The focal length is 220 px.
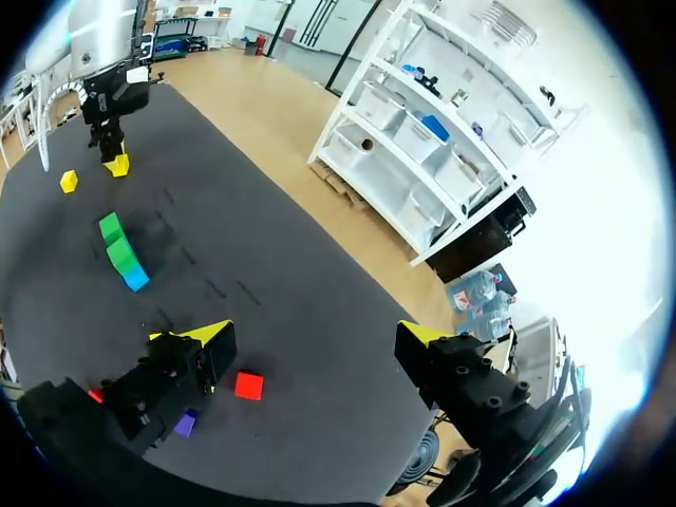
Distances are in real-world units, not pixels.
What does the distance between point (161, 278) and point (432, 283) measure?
165.7cm

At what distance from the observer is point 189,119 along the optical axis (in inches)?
16.33

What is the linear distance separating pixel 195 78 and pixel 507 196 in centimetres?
314.8

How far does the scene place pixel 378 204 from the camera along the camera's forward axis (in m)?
1.468

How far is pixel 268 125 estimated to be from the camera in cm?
169.7

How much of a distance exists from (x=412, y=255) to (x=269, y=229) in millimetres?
1432

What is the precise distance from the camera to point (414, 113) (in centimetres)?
109.6

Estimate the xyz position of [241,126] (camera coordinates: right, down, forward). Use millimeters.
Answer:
(-681, -989, 1562)

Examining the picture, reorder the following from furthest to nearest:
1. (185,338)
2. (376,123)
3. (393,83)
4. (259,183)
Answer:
(393,83), (376,123), (259,183), (185,338)

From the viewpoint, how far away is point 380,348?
1.117ft

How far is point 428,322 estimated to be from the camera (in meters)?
1.323

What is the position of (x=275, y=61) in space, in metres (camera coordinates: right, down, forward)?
(-0.831, -3.137, 2.766)

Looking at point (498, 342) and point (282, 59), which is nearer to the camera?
point (498, 342)

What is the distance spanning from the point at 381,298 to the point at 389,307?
0.077ft

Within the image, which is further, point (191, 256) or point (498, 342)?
point (498, 342)

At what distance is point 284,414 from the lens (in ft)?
0.757

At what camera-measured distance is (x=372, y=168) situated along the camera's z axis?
5.398 ft

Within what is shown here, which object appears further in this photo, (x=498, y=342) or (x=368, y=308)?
(x=498, y=342)

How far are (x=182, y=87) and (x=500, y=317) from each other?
3.538m

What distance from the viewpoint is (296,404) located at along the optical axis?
245mm

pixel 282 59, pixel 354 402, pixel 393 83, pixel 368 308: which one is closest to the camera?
pixel 354 402

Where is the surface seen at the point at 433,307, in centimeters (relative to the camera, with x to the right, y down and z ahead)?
(77.3, 43.7, 140.4)

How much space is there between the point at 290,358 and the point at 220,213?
25.1 centimetres
